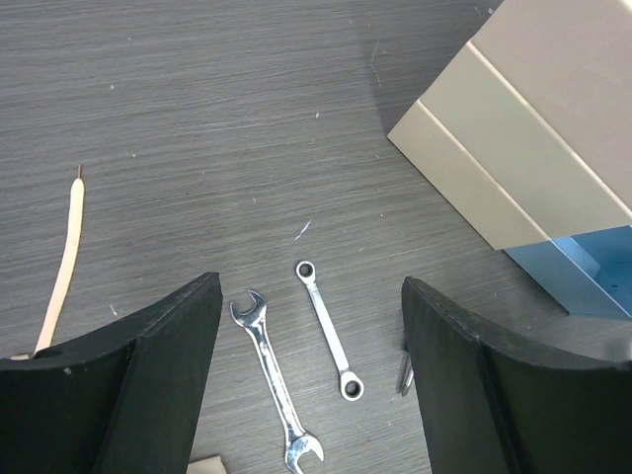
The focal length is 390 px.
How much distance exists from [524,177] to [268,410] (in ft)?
0.963

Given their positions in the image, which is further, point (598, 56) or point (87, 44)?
point (87, 44)

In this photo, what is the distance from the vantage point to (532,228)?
12.97 inches

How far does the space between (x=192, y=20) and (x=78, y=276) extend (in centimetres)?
27.7

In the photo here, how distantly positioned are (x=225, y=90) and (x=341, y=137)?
0.126 metres

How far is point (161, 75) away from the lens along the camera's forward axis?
0.381 metres

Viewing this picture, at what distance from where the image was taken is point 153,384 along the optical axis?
0.087 meters

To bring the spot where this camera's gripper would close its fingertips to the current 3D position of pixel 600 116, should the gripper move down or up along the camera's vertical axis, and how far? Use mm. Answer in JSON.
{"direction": "up", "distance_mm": 88}

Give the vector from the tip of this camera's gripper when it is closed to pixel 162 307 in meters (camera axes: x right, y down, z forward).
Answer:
(-0.040, 0.002, -0.044)

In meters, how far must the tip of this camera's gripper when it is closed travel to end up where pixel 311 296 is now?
0.223

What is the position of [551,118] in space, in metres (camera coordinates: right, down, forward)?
(0.152, -0.078, 0.247)

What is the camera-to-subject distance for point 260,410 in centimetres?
35.0

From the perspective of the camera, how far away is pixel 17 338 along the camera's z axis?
325 mm

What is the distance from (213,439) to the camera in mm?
339

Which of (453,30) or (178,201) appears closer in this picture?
(178,201)

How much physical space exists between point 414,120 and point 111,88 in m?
0.291

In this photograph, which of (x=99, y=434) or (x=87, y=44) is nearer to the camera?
(x=99, y=434)

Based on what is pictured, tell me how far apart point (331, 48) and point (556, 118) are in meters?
0.255

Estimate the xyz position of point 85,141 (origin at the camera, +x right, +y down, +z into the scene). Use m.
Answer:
(-0.216, -0.091, 0.359)

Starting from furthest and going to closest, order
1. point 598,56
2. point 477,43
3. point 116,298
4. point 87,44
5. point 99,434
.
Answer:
point 87,44 > point 116,298 > point 477,43 > point 598,56 > point 99,434

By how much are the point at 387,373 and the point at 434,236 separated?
14.7 centimetres

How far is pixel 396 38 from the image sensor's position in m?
0.433

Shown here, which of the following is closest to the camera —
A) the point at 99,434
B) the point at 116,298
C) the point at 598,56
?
the point at 99,434

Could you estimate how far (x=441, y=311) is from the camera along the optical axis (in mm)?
105

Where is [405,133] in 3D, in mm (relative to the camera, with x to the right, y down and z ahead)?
(88, -104, 381)

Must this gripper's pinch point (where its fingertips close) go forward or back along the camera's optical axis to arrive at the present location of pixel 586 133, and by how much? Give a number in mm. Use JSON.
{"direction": "forward", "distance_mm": 87}

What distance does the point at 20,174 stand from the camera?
1.132 ft
